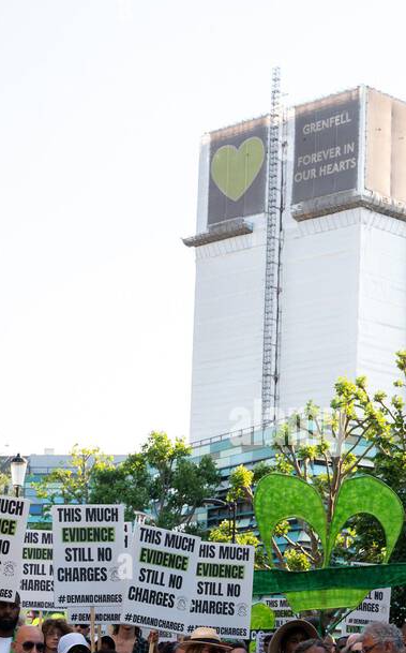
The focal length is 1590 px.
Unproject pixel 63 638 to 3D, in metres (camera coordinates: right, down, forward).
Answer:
(-1.10, 2.44, 12.36)

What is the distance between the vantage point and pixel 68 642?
12193 mm

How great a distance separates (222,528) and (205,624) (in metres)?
65.5

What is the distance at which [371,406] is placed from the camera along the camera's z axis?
4592cm

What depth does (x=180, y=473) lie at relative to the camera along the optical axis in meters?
72.3

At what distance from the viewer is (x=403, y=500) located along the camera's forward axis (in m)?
37.9

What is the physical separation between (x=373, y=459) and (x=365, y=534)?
220 inches

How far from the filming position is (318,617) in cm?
2588

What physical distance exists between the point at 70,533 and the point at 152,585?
1.10 m

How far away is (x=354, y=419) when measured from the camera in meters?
47.6

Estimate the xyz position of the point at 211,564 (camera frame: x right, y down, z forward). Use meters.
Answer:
(0.07, 2.03, 13.45)

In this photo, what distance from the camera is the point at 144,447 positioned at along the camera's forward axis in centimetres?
7411

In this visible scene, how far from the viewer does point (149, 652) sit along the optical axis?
11921 mm

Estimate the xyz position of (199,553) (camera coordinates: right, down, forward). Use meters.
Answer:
(-0.03, 1.92, 13.34)

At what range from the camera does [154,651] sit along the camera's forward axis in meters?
12.2
